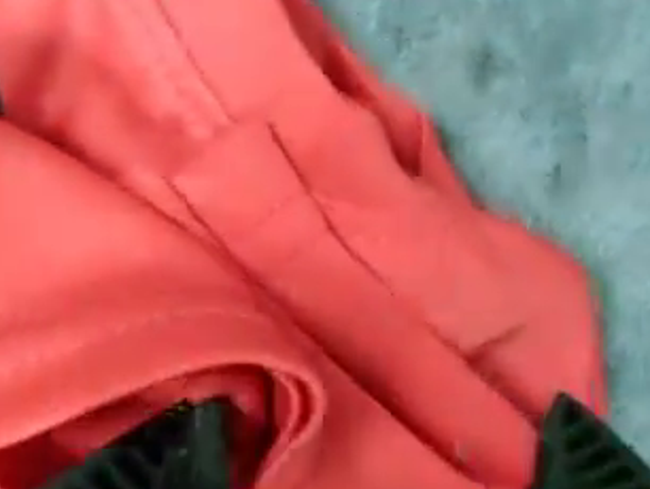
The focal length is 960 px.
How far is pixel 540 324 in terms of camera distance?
0.172m

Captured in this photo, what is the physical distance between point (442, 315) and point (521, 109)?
41 mm

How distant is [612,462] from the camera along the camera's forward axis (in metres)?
0.115

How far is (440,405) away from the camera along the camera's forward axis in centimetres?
16.4

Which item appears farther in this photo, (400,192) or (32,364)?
(400,192)

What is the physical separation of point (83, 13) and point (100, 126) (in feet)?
0.059

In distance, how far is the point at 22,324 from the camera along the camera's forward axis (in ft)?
0.437

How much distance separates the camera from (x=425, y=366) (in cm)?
16.4

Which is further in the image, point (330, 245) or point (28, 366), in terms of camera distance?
point (330, 245)

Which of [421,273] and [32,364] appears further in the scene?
[421,273]

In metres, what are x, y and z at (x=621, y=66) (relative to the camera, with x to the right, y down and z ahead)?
(0.053, -0.032, 0.178)

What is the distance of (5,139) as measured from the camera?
13.8 cm

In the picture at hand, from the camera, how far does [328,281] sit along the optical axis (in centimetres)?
16.0

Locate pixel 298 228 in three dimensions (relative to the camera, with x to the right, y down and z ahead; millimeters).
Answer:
(-4, -3, 160)

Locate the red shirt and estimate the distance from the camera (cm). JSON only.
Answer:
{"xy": [15, 175], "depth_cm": 13.7}

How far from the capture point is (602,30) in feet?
0.576

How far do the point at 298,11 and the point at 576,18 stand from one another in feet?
0.165
